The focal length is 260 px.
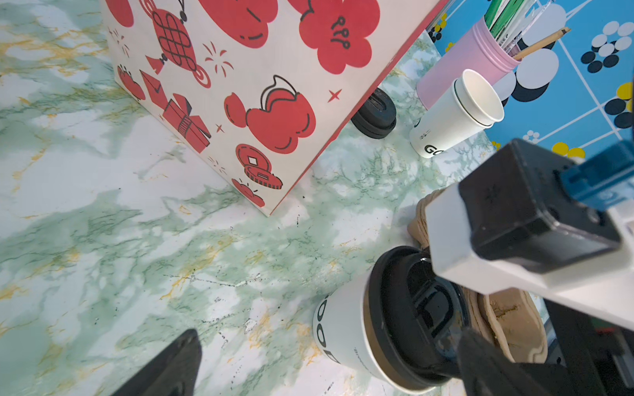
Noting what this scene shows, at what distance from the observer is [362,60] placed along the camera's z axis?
13.3 cm

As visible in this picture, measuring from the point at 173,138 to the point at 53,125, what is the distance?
0.093 meters

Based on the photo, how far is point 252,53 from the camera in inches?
6.23

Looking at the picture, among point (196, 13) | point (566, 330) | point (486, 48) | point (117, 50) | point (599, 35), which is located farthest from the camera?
point (599, 35)

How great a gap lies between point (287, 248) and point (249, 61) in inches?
7.33

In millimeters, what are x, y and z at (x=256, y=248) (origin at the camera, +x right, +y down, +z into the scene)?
(-62, 49, 281)

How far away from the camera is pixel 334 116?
0.543 ft

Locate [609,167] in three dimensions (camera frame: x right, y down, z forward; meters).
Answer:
(0.078, -0.007, 0.066)

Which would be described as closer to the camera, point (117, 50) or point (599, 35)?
point (117, 50)

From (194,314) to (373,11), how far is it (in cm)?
24.8

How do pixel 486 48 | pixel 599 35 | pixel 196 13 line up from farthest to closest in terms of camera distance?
pixel 599 35 → pixel 486 48 → pixel 196 13

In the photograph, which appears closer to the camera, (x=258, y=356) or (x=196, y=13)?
(x=196, y=13)

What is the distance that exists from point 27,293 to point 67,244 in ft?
0.118

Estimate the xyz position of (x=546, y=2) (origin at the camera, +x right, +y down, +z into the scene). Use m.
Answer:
(0.489, -0.388, 0.527)

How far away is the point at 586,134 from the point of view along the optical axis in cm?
51.5

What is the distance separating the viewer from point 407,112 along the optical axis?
1.636 ft

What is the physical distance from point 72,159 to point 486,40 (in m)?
0.568

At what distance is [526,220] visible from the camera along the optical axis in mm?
69

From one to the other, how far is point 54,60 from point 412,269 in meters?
0.374

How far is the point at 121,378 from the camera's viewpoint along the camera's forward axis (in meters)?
0.204

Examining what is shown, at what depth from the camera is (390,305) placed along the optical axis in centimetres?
17.5

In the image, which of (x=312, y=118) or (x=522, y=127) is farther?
(x=522, y=127)

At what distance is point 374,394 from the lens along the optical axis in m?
0.276
